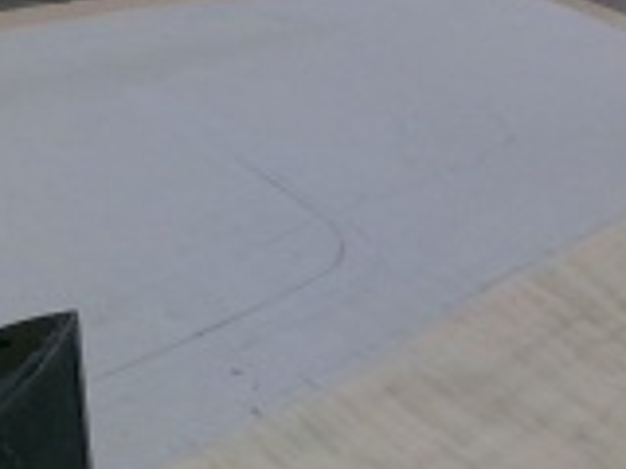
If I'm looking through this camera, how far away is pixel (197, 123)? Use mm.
around 357mm
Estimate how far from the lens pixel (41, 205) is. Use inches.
around 11.2in
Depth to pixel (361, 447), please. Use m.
around 0.210m
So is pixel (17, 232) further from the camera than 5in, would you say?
yes
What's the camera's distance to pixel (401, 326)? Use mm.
around 257mm
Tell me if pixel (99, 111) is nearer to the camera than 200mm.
no
